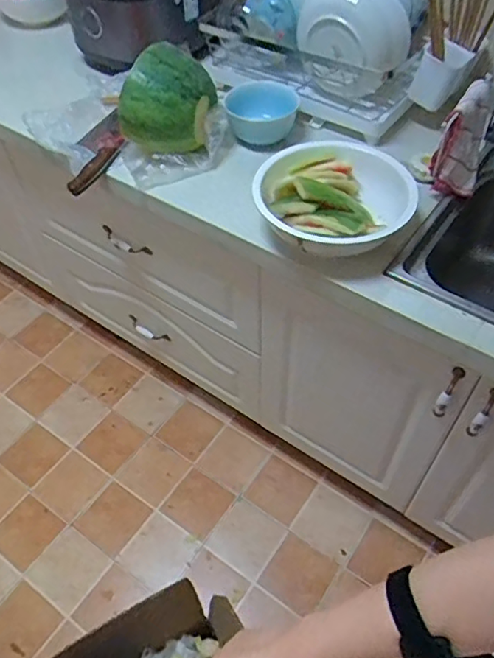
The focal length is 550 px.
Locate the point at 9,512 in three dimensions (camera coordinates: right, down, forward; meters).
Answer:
(-0.581, 0.449, 1.339)

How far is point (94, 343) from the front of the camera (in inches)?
64.91

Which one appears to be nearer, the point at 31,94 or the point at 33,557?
the point at 33,557

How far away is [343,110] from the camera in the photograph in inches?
39.44

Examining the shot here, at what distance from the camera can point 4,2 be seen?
1.334 m

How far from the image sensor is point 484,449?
911 mm

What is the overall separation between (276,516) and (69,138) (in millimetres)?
957

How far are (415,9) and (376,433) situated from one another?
2.488 feet

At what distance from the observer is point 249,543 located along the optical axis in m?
1.296

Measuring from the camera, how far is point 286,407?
47.98 inches

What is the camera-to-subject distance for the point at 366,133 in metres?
1.006

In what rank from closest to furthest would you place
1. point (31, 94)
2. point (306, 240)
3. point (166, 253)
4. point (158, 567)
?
point (306, 240), point (166, 253), point (158, 567), point (31, 94)

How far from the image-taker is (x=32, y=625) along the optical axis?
1.182 m

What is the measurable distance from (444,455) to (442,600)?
0.659 metres

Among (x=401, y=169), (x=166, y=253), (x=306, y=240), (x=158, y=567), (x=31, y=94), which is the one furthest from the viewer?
(x=31, y=94)

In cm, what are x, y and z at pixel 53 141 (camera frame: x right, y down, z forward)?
(-36.2, -35.1, 103.1)

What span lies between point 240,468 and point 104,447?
36.9 centimetres

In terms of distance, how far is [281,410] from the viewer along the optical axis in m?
1.237

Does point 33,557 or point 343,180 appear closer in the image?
point 343,180

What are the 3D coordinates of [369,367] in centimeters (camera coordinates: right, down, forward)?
(21.1, 6.6, 94.8)

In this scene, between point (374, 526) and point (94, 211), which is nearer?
point (94, 211)

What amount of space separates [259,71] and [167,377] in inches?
33.78

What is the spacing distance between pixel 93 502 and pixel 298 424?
55.2 centimetres
